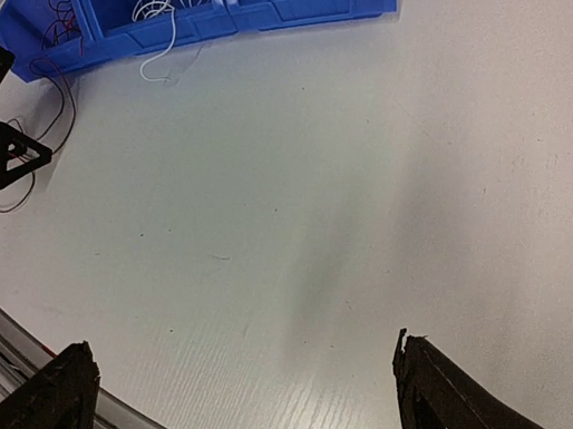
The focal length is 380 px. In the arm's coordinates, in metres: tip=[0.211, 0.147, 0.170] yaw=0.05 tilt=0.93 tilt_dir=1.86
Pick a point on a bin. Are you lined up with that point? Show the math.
Bin: pixel (312, 5)
Going straight down, the gripper lands at: (322, 347)
Error right in the image ≈ 0.025 m (measured in the arm's xy plane; from this camera angle, the point appears left of the landing spot)
Error up in the image ≈ 0.279 m
Image right, in the arm's axes = (cos(yaw), sin(yaw)) = (cos(0.05), sin(0.05)) = (0.999, 0.050)
Image up, in the arm's axes = (-sin(yaw), cos(yaw)) = (-0.050, 0.999)
Move = error right × image right + error up × image up = 0.025 × (0.999, 0.050) + 0.279 × (-0.050, 0.999) = (0.011, 0.280) m
Goal = tip + move = (0.211, 0.147) + (0.011, 0.280) = (0.222, 0.427) m
Distance to move = √(0.011² + 0.280²) = 0.280 m
Lined up (within 0.02 m)? 0.280 ≥ 0.02, so no
